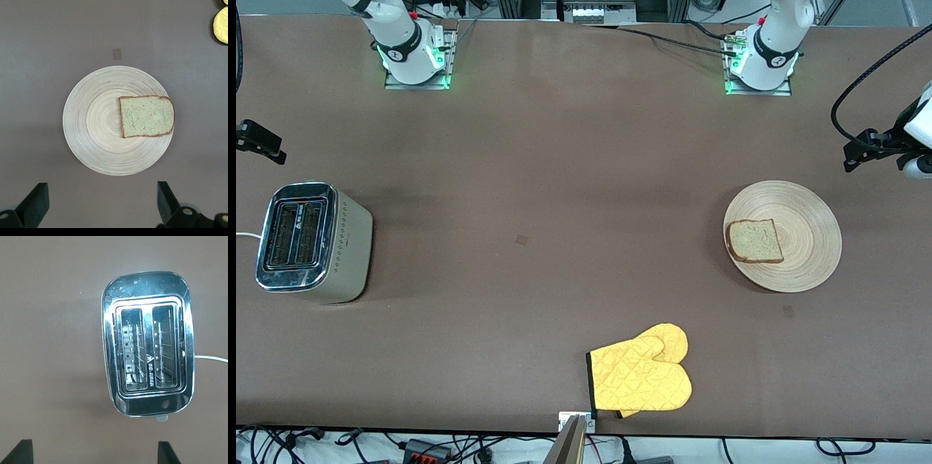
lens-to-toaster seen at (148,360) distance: 14.4in
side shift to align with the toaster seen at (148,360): 3.0in to the right
